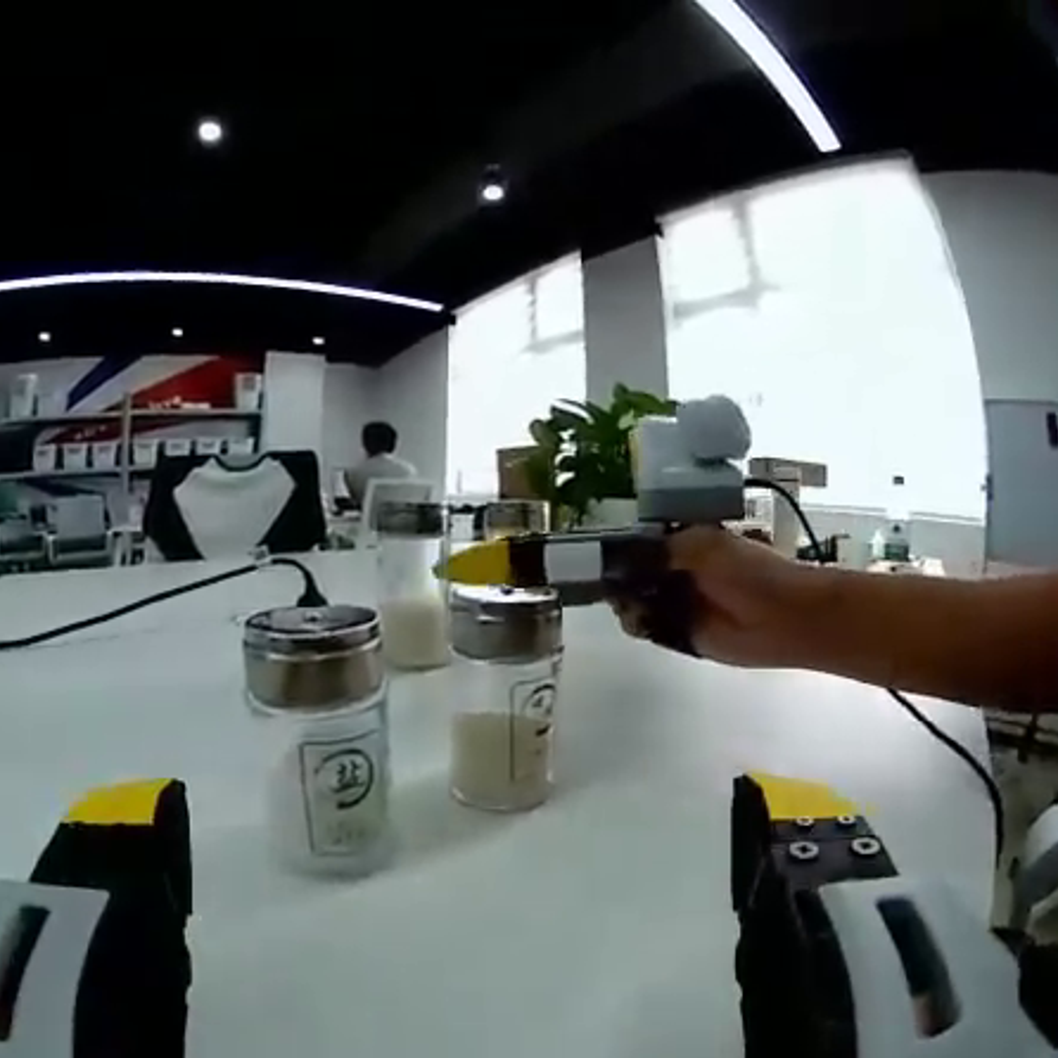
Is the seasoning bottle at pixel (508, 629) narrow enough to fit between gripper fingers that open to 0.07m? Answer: yep
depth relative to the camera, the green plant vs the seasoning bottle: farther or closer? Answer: farther
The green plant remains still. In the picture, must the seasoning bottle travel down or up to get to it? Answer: up
